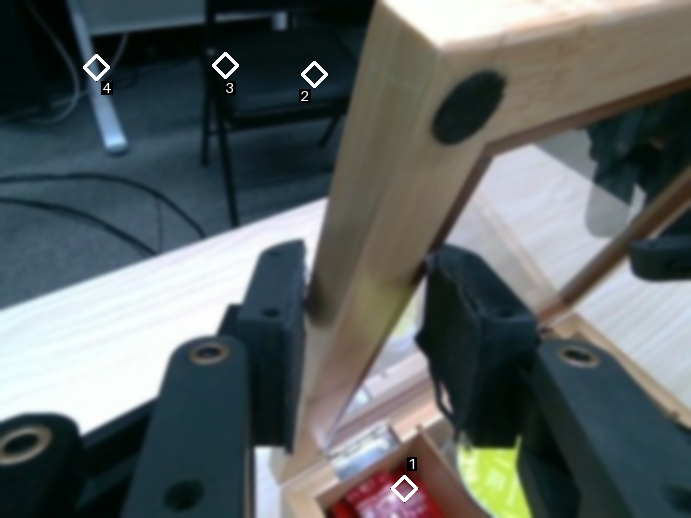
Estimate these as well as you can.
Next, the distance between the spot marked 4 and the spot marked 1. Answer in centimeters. My estimate is 187.0 centimetres.
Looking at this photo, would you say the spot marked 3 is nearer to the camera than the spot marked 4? Yes
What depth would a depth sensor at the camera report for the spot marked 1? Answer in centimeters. 26.0 centimetres, roughly.
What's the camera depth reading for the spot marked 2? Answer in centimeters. That's 117.5 centimetres.
